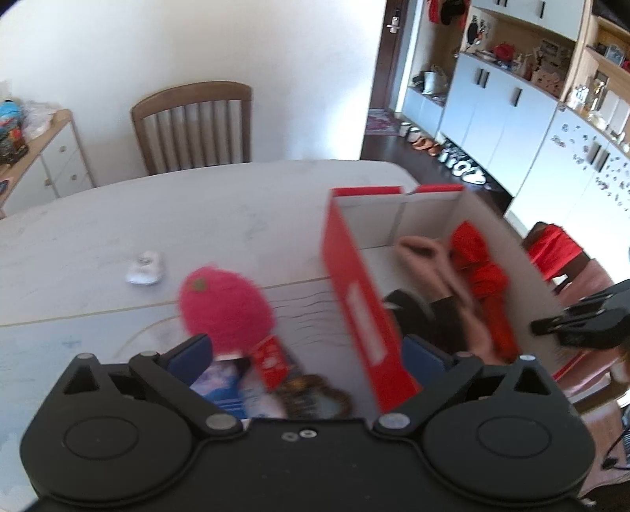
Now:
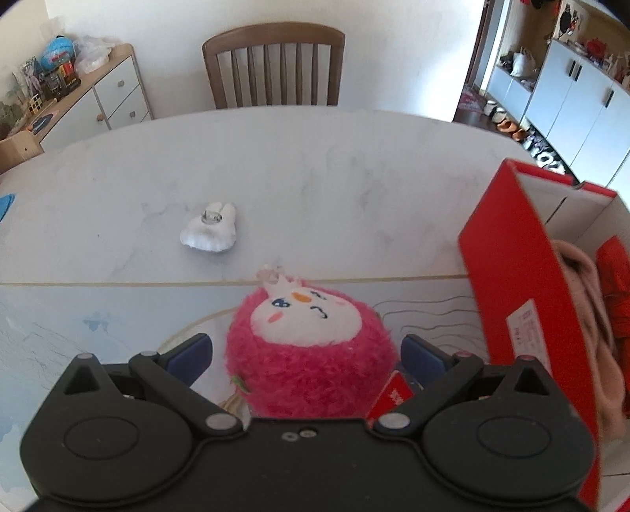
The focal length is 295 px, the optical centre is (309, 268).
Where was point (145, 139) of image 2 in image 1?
[91, 205]
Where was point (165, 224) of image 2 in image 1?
[112, 269]
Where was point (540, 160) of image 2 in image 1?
[457, 169]
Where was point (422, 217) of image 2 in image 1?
[292, 241]
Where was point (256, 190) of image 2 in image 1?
[173, 238]
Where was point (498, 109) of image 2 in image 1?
[413, 129]
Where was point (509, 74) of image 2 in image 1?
[421, 93]
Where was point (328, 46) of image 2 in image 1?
[238, 101]
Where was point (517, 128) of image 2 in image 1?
[433, 144]
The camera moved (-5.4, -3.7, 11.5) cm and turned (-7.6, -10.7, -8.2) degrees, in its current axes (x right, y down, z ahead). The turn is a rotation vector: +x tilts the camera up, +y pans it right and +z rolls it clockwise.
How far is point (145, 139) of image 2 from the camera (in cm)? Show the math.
Match in image 1: (91, 205)
Lens distortion: too large to triangulate
Estimated depth ≈ 36.5 cm
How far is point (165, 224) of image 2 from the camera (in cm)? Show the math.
Match in image 1: (112, 269)
Lens distortion: too large to triangulate
Estimated depth ≈ 27.8 cm
